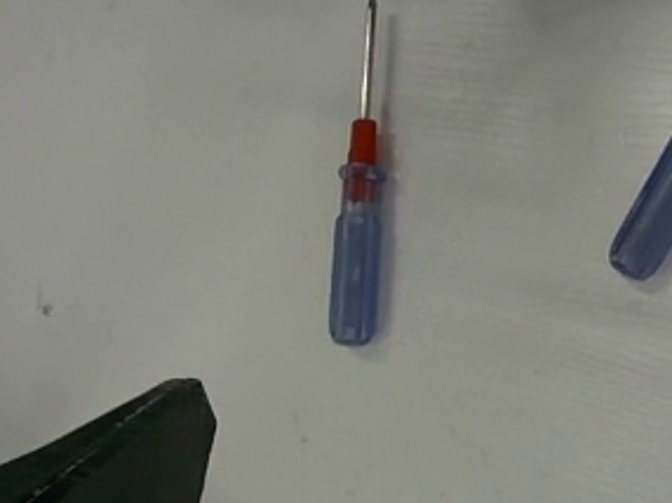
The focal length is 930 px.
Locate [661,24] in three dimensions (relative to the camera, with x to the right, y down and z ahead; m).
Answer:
(0.129, -0.090, 0.356)

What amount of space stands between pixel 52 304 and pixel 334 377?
0.22 meters

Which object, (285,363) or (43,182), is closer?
(285,363)

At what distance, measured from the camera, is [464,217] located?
15.68 inches

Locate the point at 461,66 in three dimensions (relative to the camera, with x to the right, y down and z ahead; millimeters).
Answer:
(57, -83, 413)

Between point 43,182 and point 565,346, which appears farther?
point 43,182

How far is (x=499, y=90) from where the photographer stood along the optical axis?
0.40 meters

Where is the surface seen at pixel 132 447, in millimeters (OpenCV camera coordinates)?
(-25, 25, 121)

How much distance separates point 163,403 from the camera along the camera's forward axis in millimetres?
134

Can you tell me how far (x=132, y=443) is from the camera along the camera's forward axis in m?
0.12

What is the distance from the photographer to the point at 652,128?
35.1 centimetres

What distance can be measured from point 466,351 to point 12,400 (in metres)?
0.31

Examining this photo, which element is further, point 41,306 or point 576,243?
point 41,306

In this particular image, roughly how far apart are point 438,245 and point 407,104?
7.0 centimetres

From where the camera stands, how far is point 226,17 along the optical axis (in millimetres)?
515

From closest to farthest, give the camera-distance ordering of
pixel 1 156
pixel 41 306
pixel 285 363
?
pixel 285 363 → pixel 41 306 → pixel 1 156

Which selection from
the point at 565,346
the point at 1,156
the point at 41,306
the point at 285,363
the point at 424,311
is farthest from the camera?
the point at 1,156

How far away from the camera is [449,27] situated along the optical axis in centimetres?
42.1

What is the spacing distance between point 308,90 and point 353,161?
0.06m

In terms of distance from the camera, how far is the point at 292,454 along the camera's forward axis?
0.43 m

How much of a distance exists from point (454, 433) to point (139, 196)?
0.797 ft

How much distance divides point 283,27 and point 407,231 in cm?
14.2

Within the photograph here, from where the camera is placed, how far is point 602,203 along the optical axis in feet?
1.18
